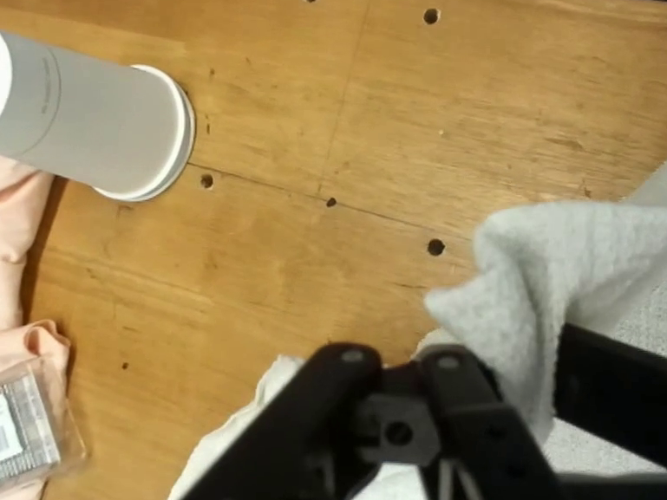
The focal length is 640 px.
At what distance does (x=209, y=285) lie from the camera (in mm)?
415

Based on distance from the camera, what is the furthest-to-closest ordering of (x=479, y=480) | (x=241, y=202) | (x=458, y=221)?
(x=241, y=202)
(x=458, y=221)
(x=479, y=480)

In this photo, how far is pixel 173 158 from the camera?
42.3 centimetres

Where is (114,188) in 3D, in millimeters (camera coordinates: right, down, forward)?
(-137, -39, 423)

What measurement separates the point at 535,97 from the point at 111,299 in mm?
305

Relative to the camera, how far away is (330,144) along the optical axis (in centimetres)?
38.3

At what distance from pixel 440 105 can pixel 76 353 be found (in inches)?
11.77

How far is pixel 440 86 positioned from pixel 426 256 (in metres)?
0.097

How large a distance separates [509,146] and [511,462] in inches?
10.59

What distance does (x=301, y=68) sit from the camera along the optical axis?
39.5cm

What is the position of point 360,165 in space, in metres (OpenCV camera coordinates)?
(0.016, -0.049, 0.373)

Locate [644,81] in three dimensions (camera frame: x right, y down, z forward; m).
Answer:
(0.156, -0.085, 0.304)

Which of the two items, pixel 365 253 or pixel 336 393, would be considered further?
pixel 365 253

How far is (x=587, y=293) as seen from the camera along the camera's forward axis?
0.151 meters

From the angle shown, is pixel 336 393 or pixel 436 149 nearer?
pixel 336 393

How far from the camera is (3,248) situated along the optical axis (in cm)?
46.1

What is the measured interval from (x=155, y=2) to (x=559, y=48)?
274 mm

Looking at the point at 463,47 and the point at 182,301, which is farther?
the point at 182,301

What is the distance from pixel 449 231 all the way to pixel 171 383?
0.207m

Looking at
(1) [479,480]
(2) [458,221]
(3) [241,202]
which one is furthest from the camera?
(3) [241,202]

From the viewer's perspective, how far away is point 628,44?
308 millimetres

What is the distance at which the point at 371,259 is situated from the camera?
36.6cm

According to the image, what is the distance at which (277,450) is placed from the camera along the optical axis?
0.100m
